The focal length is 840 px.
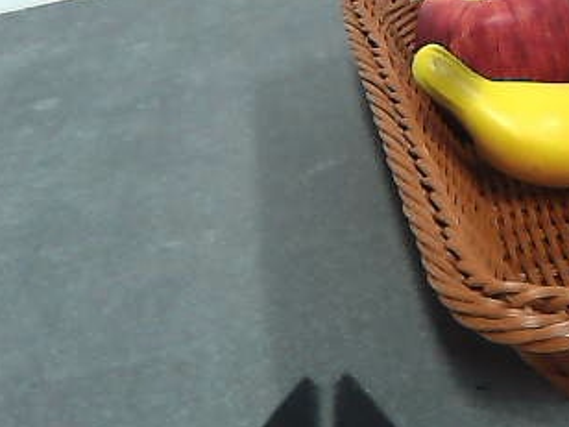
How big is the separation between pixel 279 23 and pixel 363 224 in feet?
0.84

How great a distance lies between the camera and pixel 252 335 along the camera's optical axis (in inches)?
12.48

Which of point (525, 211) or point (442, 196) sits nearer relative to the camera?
point (442, 196)

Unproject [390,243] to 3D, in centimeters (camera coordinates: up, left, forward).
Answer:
(-1.2, -4.4, 34.5)

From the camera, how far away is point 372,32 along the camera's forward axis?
371mm

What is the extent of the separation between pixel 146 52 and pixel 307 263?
0.29m

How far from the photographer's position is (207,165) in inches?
16.98

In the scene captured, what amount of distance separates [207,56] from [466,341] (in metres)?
0.32

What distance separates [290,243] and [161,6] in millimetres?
357

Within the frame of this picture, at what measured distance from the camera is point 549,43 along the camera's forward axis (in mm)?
332

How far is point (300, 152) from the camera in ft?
1.39

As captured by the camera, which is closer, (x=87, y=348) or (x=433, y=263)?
(x=433, y=263)

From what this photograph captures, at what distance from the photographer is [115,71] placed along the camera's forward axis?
56.4cm

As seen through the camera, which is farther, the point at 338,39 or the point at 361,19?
the point at 338,39

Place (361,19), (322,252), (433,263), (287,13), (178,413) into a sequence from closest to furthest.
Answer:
(433,263) → (178,413) → (322,252) → (361,19) → (287,13)

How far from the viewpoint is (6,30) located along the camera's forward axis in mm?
687

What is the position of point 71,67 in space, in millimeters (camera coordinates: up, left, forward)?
(101, 146, 585)

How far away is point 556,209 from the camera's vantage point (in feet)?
1.05

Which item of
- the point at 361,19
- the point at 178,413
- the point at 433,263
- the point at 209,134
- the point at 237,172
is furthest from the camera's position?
the point at 209,134

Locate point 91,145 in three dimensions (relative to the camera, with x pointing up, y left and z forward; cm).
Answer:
(3.9, 10.8, 47.8)

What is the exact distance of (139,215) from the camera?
1.331 ft

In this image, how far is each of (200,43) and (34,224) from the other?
0.21m

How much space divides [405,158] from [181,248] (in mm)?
132
